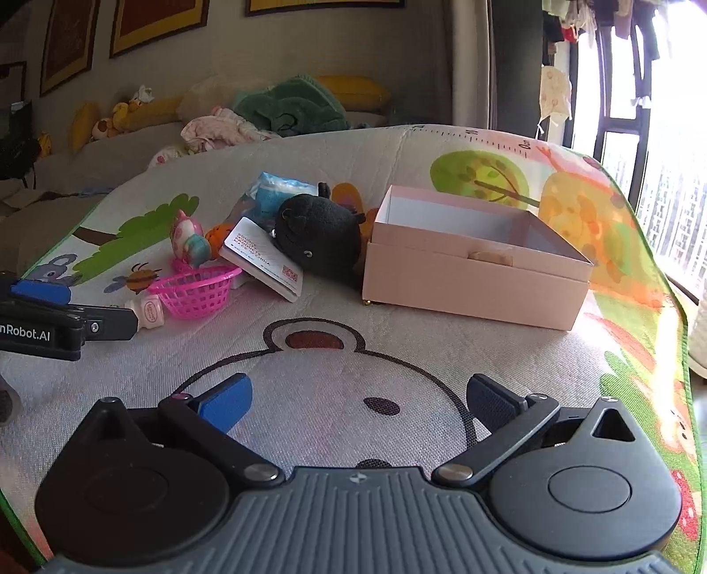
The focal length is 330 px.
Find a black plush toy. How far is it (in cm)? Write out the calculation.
Position in the image: (317, 232)
Endpoints: (276, 216), (360, 239)
Size in the image = sqrt((360 - 276)^2 + (239 - 216)^2) = 87 px
Real size: about 8.3 cm
Distance = focal length * real size / size in the image = 330 * 8.3 / 87 = 31.5 cm
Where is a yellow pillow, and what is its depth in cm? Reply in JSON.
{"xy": [357, 92], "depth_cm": 97.7}
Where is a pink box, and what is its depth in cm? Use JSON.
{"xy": [440, 252], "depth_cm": 25.3}
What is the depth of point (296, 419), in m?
0.175
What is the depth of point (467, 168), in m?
0.478
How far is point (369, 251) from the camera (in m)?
0.261
